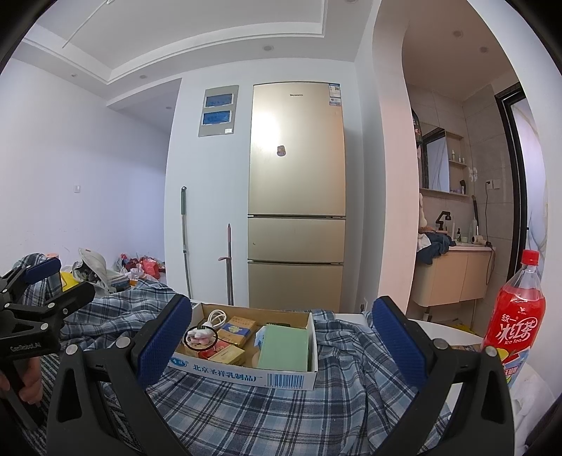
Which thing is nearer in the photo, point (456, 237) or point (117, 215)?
point (456, 237)

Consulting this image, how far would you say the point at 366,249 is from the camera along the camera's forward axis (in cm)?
149.7

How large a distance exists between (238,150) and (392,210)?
1.235m

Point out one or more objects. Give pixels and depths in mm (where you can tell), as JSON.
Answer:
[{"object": "gold fridge", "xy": [296, 196], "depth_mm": 1111}, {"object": "red drink bottle", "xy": [515, 316]}]

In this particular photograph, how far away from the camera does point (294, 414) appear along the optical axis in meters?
0.195

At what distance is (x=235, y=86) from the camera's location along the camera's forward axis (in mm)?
1577

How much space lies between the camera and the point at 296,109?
3.502ft

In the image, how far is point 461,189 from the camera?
4.651ft

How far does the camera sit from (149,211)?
301.4cm

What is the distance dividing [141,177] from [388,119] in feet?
10.848

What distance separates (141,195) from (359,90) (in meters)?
3.213

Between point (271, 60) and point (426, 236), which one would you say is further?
point (271, 60)

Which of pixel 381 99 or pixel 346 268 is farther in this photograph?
pixel 346 268

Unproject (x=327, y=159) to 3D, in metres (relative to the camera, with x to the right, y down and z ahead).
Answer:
(0.248, -0.395, 1.080)

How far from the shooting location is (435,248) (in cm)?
107.0

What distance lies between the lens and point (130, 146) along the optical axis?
2438 mm

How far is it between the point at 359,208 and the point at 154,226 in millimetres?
3128

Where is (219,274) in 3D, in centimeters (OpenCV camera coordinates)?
(-50.9, 33.3, 173.4)
